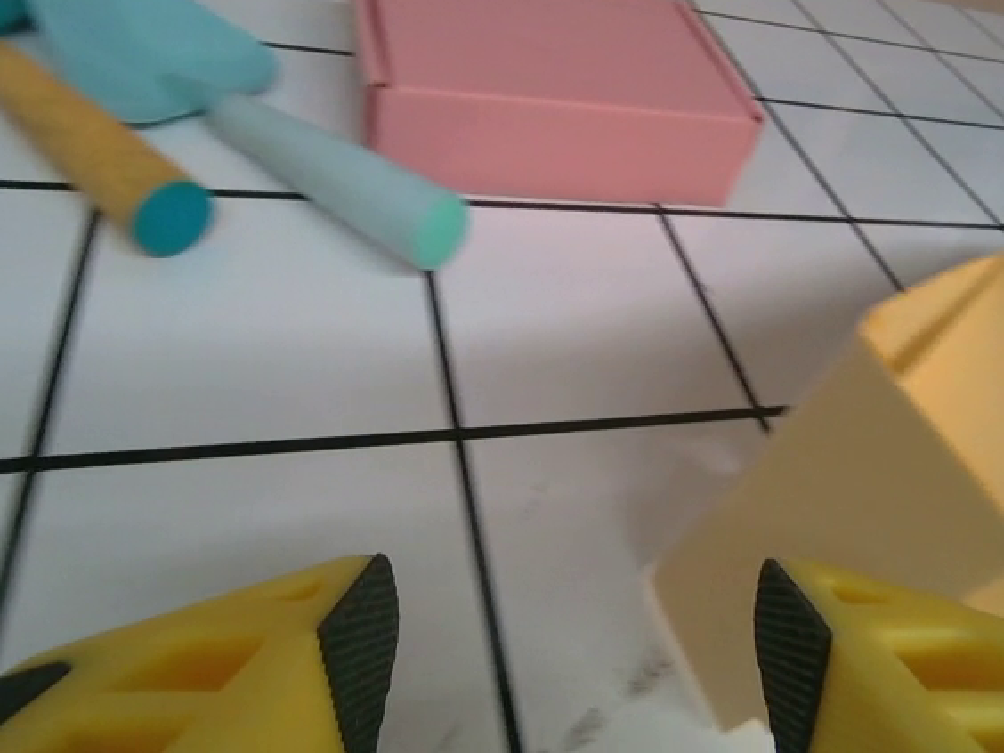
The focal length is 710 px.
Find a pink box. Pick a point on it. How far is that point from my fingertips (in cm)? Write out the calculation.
Where the fingertips would meet: at (576, 589), depth ≈ 9.4 cm
Pink box: at (517, 84), depth ≈ 24.9 cm
Forward = object depth - fingertip depth = 24.9 - 9.4 = 15.5 cm
Right of the fingertips ≈ -1.9 cm
Down from the fingertips ≈ -12.2 cm
Total distance = √(forward² + right² + down²) = √(15.5² + (-1.9)² + (-12.2)²) = 19.8 cm
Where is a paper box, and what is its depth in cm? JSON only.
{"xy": [955, 461], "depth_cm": 10.4}
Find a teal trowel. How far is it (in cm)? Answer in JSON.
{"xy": [129, 40], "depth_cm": 25.3}
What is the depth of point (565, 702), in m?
0.16
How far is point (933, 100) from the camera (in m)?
0.45
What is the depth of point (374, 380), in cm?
20.1
